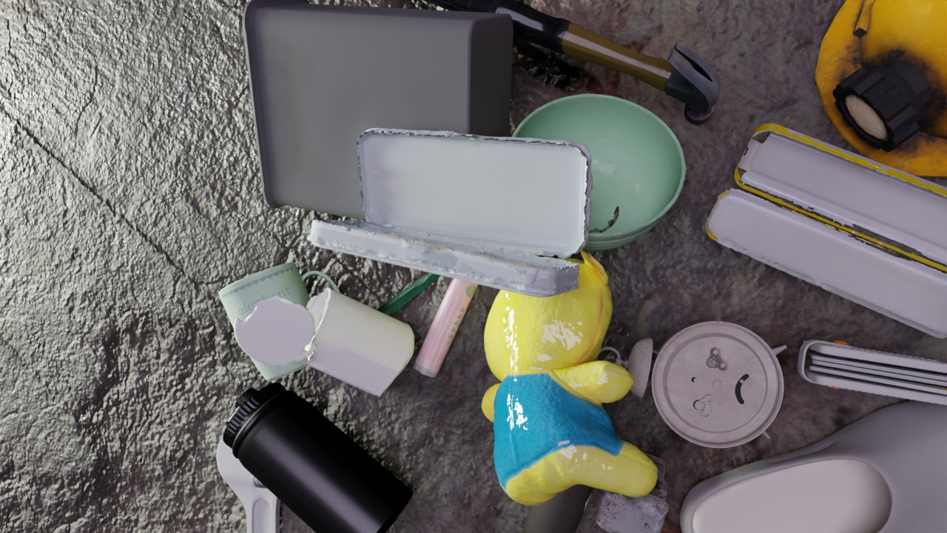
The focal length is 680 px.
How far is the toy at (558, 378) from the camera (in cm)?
55.7
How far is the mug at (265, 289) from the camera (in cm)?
69.8
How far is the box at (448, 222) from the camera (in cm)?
52.6
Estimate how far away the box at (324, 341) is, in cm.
63.4
